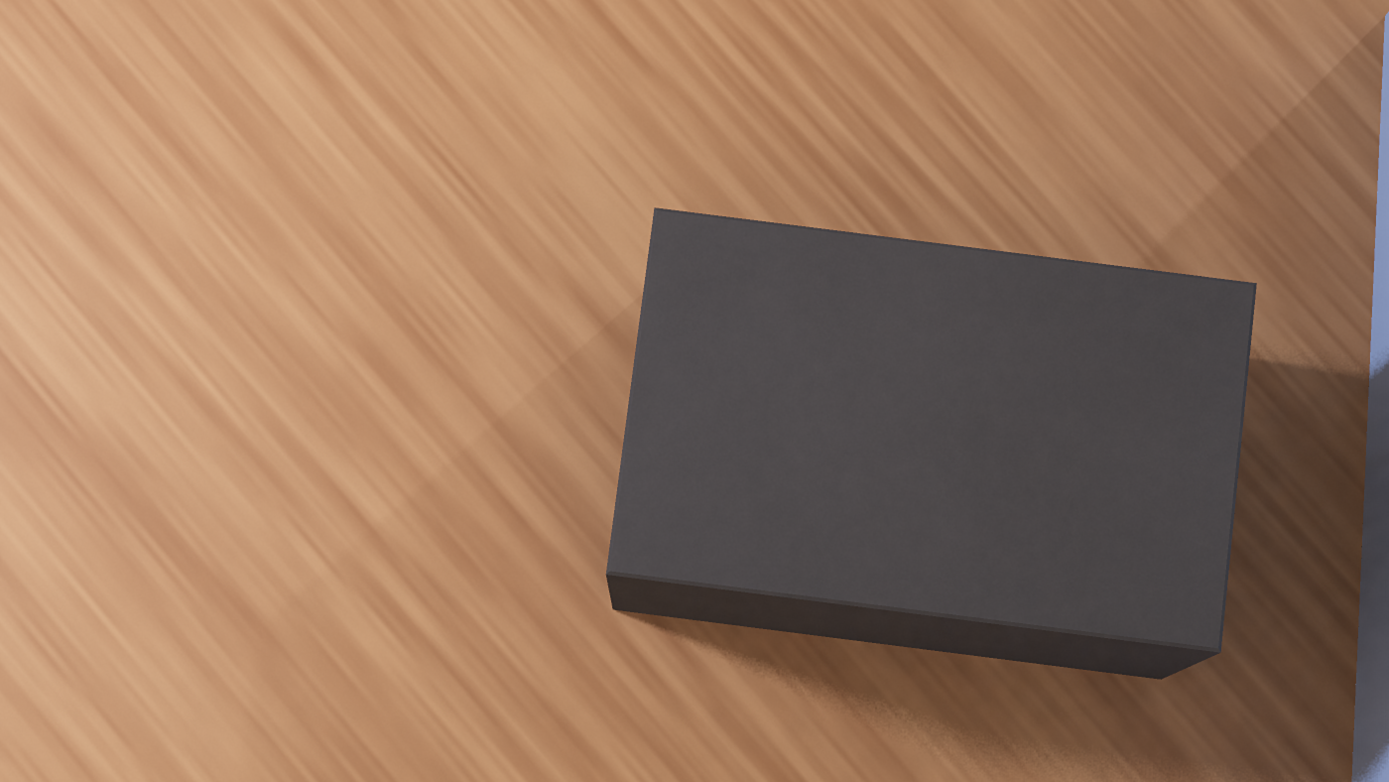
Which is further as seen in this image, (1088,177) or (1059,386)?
(1088,177)

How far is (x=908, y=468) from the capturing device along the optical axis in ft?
2.198

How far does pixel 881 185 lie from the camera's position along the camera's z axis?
30.19 inches

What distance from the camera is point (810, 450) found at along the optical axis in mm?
671

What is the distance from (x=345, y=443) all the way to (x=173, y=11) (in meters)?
0.121

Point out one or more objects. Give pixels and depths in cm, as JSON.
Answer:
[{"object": "box", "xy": [932, 446], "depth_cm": 67.1}]

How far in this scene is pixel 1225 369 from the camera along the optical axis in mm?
674

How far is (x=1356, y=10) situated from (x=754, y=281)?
199mm

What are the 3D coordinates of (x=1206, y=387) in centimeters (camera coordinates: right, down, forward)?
(11.4, -0.1, 67.4)

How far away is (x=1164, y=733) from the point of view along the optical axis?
0.744 m

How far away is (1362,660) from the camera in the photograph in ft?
2.432

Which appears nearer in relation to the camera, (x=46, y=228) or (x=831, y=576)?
(x=831, y=576)

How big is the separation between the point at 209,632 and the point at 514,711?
7.8cm

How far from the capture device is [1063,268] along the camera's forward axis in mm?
678

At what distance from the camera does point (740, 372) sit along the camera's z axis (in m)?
0.673

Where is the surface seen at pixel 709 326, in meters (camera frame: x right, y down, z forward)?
(0.003, -0.014, 0.675)

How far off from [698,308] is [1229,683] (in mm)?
175
